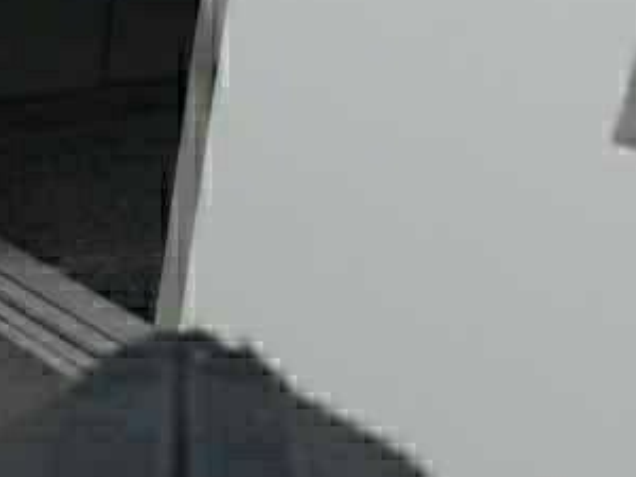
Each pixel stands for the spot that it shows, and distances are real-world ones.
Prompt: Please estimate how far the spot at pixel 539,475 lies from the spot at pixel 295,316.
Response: ~0.4 meters

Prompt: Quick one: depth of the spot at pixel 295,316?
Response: ~1.8 meters

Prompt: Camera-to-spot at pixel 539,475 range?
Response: ~1.6 meters

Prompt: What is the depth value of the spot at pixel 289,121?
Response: ~1.8 meters

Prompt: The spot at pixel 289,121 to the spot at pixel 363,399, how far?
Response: ~0.4 meters

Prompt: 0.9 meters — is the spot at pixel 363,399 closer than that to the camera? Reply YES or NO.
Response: NO

